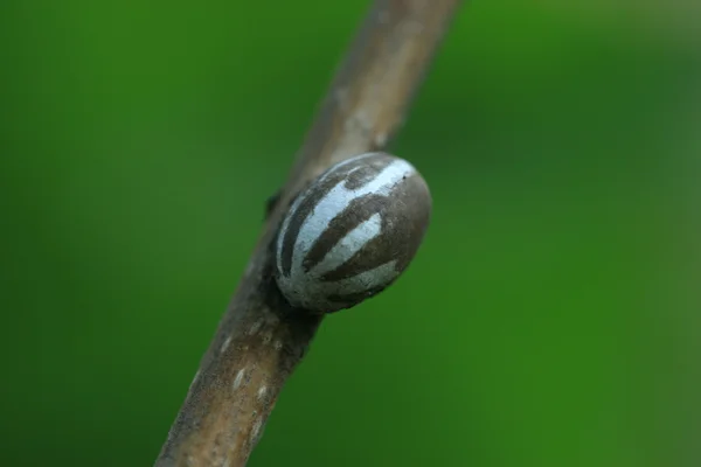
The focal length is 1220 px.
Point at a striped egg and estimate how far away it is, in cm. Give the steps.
Location: (352, 232)
Edge pixels: (287, 300), (414, 167)
Size in pixels = √((414 - 287)² + (300 - 167)²) = 184 px
True size ≈ 1.1 cm
Distance from the camera = focal length × true size / size in pixels = 1220 × 1.1 / 184 = 7.3 cm
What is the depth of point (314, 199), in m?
0.076
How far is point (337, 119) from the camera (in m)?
0.092
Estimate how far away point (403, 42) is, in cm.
9.6
